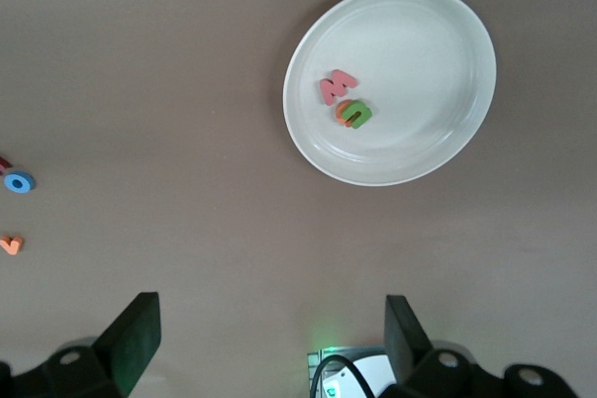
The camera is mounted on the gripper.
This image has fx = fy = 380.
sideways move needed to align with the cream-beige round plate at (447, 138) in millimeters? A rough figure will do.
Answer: 164 mm right
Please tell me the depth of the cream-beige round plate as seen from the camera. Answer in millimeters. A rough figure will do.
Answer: 394 mm
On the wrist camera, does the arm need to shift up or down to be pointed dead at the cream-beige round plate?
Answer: up
